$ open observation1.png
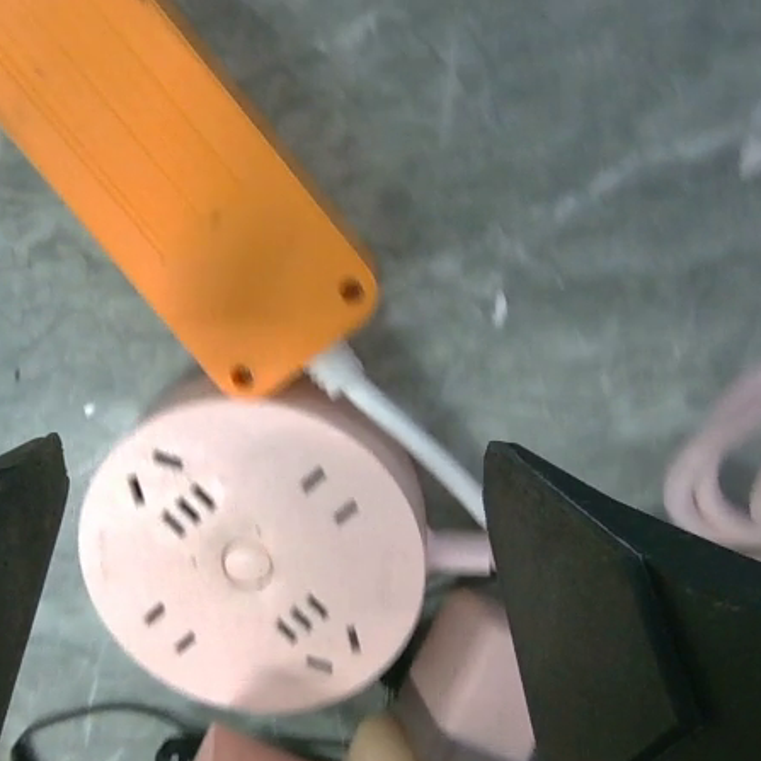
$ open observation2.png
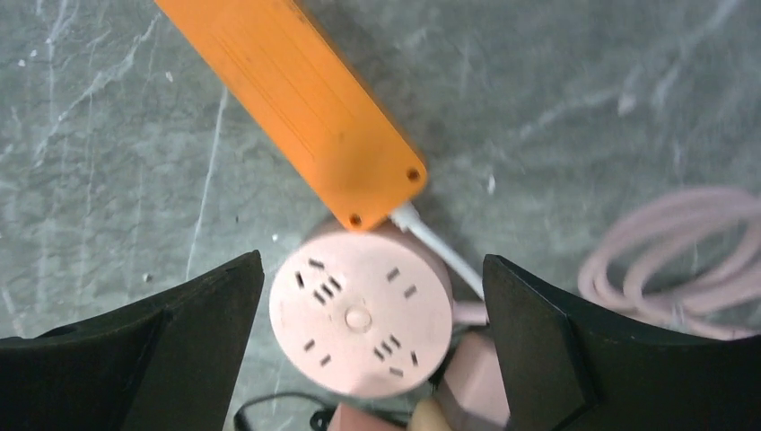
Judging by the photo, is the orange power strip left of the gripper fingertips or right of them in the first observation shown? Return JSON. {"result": "left"}
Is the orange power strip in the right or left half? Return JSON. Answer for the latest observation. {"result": "left"}
